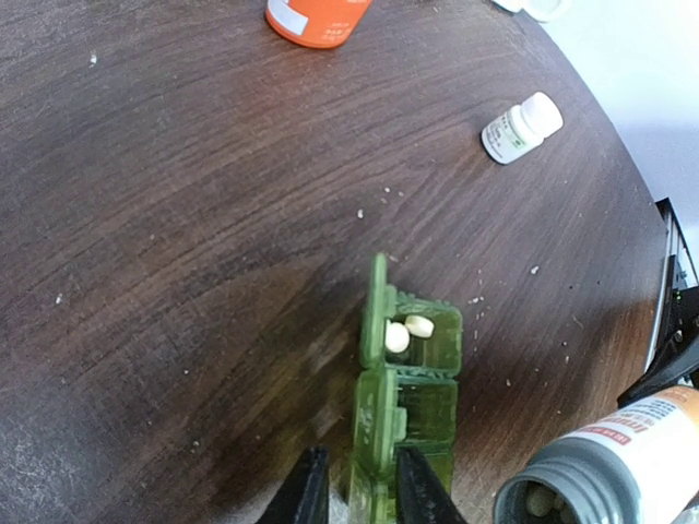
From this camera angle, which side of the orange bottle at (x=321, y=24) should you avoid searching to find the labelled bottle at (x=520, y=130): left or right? left
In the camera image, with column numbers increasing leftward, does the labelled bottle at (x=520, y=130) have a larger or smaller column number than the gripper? smaller
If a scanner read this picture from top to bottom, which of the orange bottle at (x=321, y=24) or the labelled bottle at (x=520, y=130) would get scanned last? the labelled bottle
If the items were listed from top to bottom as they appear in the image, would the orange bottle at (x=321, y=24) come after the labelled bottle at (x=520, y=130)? no
